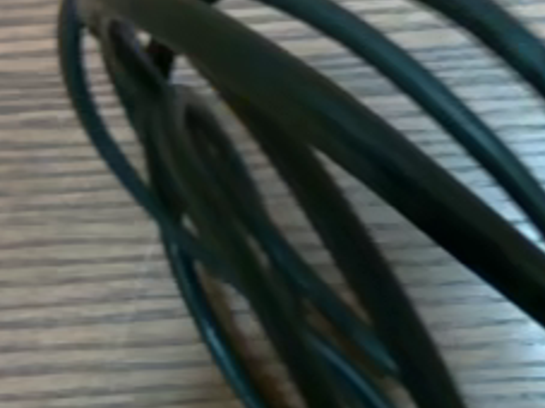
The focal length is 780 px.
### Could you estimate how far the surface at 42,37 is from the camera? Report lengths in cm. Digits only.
19.4

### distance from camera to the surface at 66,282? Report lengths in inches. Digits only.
7.2

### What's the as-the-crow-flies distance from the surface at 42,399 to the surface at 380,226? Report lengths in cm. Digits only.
8.2

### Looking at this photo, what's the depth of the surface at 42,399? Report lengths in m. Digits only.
0.180

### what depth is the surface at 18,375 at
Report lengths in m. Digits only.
0.182

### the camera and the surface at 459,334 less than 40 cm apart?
Yes.

